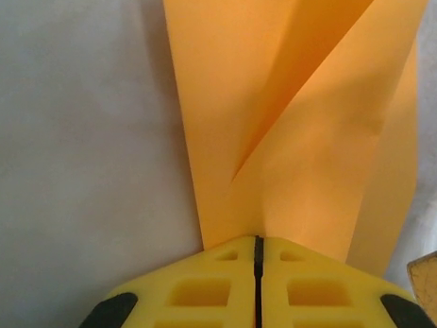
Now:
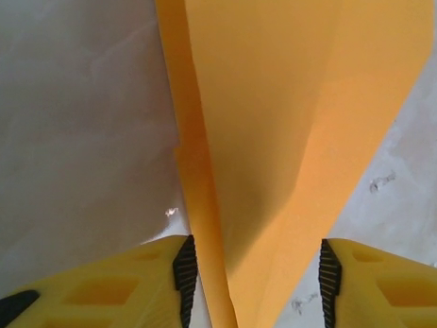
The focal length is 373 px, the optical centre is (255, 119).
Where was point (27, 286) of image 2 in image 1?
on the gripper
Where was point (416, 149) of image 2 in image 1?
hidden
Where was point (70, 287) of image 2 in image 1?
on the gripper
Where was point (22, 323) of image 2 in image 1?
on the gripper
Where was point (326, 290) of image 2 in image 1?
on the gripper
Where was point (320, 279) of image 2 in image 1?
on the gripper
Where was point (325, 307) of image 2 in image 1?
on the gripper
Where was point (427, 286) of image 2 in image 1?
on the gripper
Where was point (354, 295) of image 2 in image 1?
on the gripper
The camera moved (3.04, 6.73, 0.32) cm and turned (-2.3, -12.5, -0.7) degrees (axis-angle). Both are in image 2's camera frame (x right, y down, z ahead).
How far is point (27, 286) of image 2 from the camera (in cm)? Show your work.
Match in image 1: it moves with the camera, so can't triangulate
Depth ≈ 6.5 cm
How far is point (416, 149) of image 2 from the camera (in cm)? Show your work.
Match in image 1: hidden, so can't triangulate
Depth ≈ 15.1 cm
